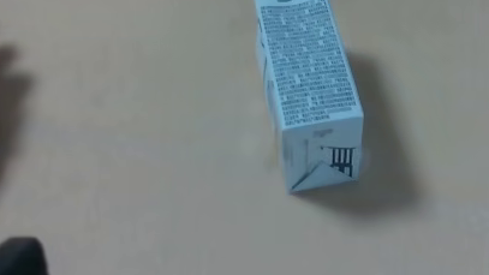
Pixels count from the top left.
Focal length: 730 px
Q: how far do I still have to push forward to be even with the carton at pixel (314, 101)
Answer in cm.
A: About 23.0 cm
